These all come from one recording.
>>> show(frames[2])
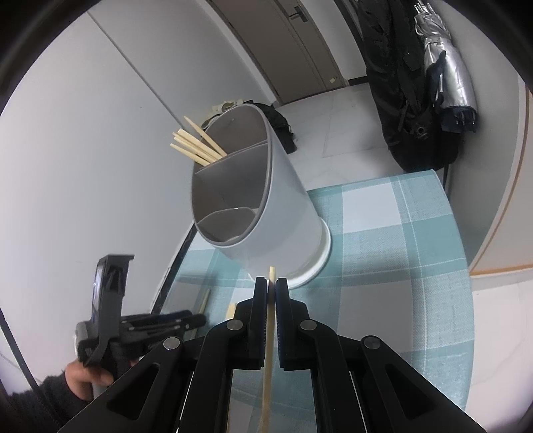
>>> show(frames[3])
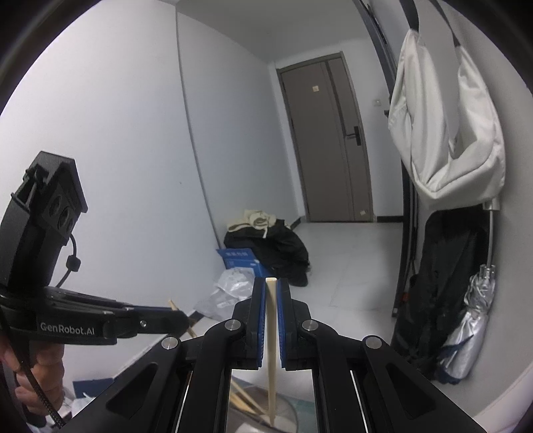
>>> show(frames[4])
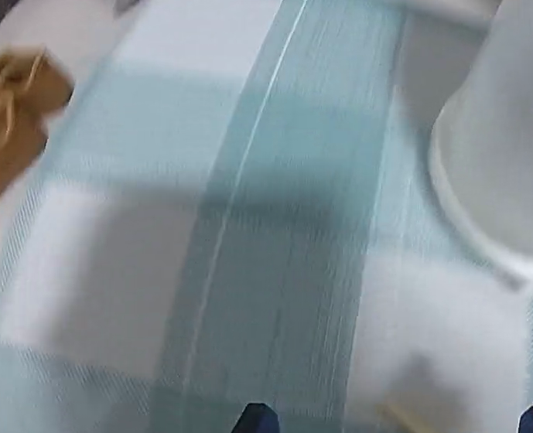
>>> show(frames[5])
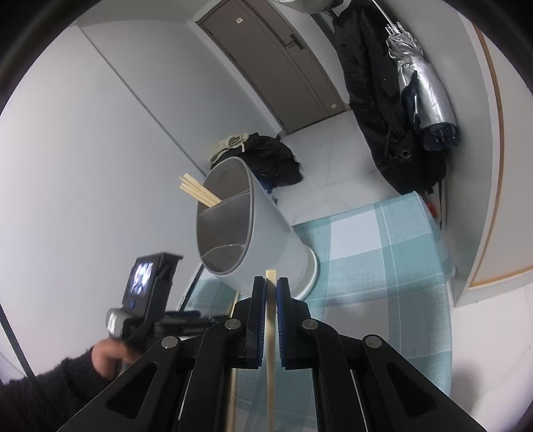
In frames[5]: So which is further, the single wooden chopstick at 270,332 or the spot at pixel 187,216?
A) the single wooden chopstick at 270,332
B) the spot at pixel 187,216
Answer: B
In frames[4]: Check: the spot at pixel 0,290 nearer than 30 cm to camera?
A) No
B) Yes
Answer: B
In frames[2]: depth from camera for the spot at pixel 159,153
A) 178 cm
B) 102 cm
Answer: B
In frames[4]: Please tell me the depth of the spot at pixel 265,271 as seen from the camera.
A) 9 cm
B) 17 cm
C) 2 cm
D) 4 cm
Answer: B
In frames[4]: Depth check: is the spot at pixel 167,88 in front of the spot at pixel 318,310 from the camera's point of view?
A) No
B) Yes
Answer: A
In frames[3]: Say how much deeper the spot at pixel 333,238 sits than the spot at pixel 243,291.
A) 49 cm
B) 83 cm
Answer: B
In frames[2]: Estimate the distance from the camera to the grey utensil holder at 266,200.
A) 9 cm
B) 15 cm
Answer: B
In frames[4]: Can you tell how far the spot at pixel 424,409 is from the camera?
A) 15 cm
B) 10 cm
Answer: A
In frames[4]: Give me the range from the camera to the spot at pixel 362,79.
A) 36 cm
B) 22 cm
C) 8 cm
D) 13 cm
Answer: B
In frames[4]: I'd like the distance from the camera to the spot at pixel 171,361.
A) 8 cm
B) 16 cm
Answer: B
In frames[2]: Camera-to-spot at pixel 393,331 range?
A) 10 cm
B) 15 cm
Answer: B
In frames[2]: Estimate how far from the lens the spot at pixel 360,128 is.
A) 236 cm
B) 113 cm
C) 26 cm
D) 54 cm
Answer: B
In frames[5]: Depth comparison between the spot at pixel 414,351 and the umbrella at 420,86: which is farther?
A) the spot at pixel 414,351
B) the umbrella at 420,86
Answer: B
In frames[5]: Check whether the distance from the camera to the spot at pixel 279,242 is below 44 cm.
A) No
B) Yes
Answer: B
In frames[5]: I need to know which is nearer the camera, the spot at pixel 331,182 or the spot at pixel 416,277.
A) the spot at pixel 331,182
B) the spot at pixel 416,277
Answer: B
